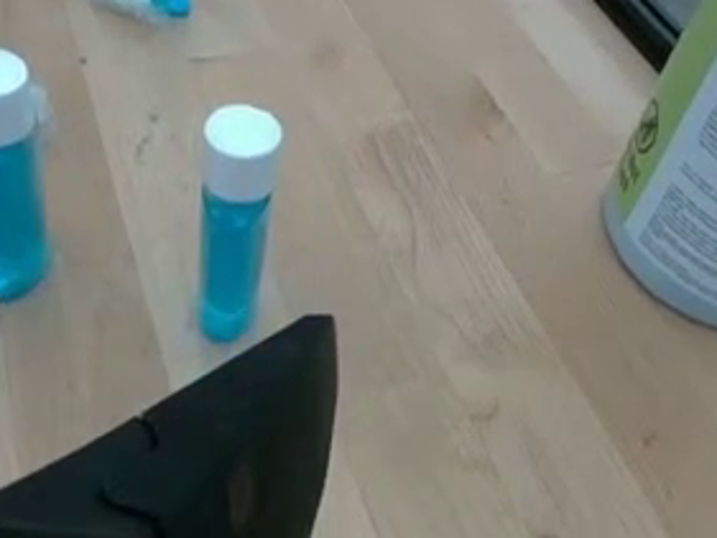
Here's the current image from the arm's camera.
What's the camera depth reading for the surface at <200, 294>?
=> Roughly 29.3 cm
What's the camera depth reading for the surface at <603, 39>?
=> Roughly 46.4 cm
What's the camera depth reading for the surface at <473, 93>?
=> Roughly 41.2 cm
What's the camera depth reading for the surface at <31, 67>?
=> Roughly 37.8 cm
What's the camera depth reading for the surface at <659, 472>?
=> Roughly 28.9 cm
What's the camera depth reading for the surface at <151, 108>?
=> Roughly 37.2 cm
Range to the surface at <677, 327>?
=> Roughly 33.2 cm
